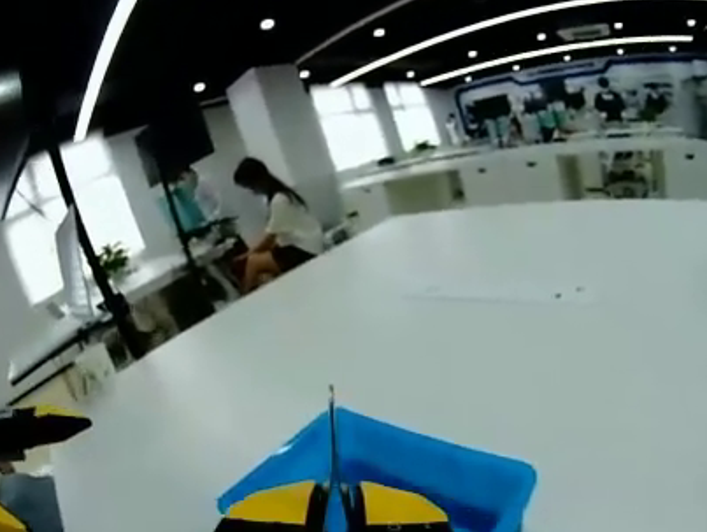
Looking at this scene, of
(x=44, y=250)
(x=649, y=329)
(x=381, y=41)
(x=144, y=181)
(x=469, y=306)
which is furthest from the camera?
(x=381, y=41)

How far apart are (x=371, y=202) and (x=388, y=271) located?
2700 mm

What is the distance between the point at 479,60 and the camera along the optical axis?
16.732ft

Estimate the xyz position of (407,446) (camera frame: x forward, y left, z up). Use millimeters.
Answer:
(222, -37, -118)

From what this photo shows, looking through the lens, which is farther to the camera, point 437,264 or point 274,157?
point 274,157

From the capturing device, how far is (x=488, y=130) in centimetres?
519.5

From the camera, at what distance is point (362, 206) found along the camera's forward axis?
3.460m

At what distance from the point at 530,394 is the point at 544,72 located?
19.027 ft

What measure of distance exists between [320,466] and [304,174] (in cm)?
413.5

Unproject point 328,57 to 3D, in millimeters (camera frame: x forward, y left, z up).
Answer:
(4482, 293, 2865)

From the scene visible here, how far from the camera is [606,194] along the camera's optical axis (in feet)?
11.408

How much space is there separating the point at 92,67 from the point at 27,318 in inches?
104.85

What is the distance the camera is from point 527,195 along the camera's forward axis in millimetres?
2401

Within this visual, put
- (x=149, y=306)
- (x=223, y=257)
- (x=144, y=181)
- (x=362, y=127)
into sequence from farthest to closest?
(x=362, y=127), (x=144, y=181), (x=149, y=306), (x=223, y=257)

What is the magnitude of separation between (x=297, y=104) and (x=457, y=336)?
4250mm

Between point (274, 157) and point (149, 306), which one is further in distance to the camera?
point (274, 157)

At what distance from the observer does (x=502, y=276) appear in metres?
0.548

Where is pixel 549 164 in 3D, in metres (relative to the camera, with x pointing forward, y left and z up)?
(2.211, -1.335, 0.718)

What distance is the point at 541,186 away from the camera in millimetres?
2303

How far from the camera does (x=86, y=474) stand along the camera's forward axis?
315mm

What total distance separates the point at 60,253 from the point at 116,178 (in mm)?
3621

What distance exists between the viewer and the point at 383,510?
7.7 cm
